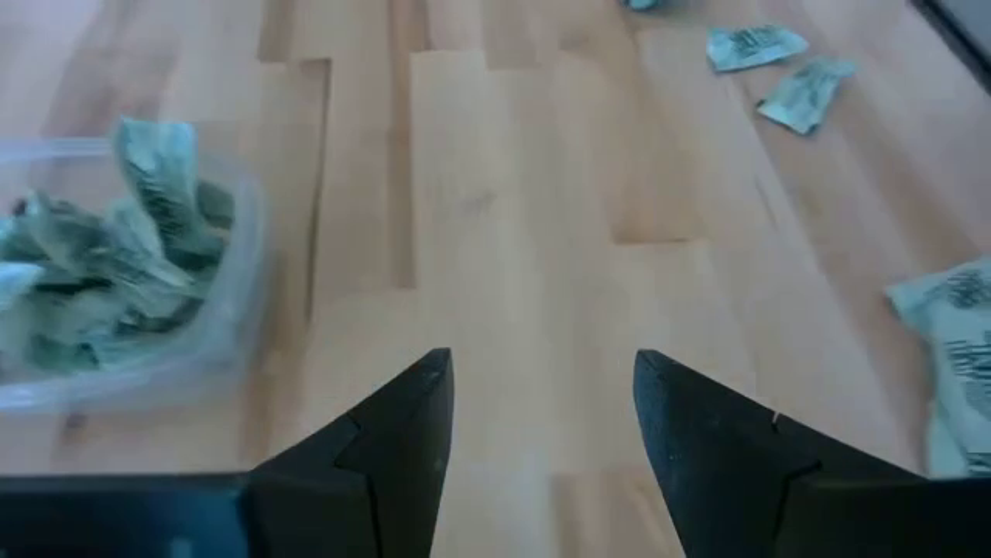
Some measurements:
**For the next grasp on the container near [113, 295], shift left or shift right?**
left

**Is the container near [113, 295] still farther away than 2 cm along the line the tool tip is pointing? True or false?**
true

